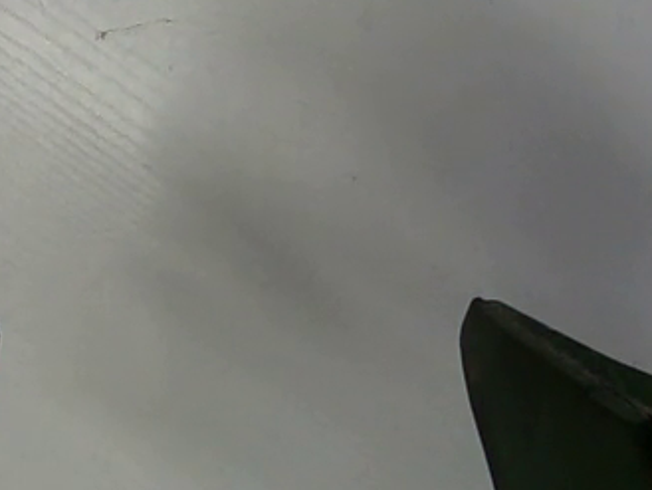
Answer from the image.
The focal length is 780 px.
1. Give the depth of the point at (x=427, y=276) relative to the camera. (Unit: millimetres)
220 millimetres.
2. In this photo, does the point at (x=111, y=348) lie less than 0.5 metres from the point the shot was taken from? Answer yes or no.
Yes.
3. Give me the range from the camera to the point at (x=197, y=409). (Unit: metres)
0.236 metres.
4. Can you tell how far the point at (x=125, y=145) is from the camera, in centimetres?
20.6 centimetres.
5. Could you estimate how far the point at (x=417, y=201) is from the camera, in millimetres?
212 millimetres.
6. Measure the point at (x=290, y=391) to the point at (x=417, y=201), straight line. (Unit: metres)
0.068 metres.
